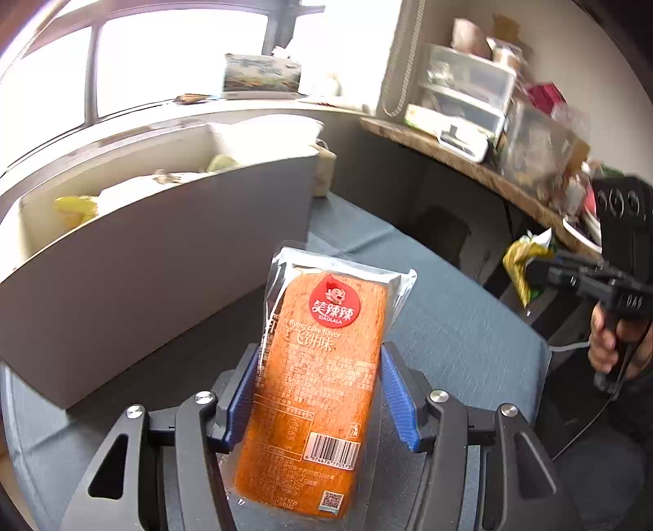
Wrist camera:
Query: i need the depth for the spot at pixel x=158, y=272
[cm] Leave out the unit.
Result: 14.9
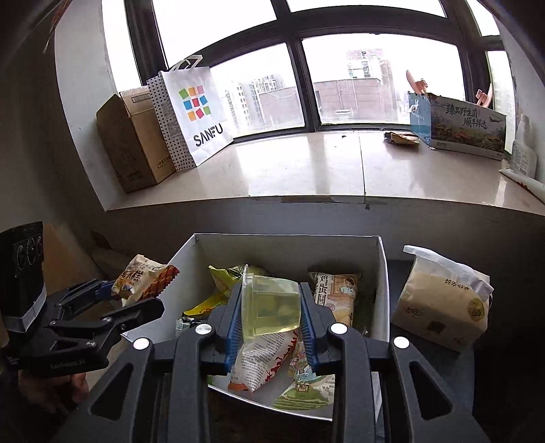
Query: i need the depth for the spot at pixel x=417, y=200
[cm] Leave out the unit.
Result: 25.9
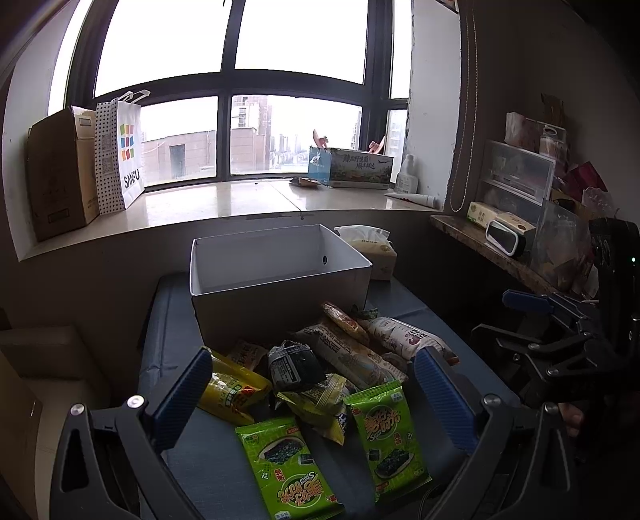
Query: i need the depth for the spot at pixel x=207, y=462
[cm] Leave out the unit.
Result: 21.1
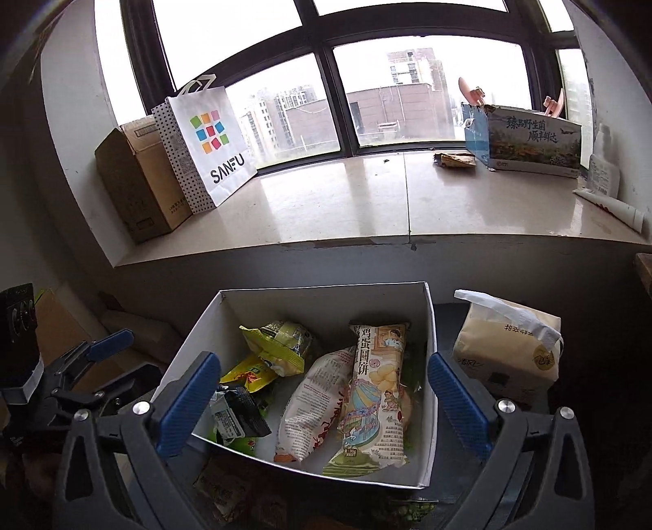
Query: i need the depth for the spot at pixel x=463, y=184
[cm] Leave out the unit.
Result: 41.5
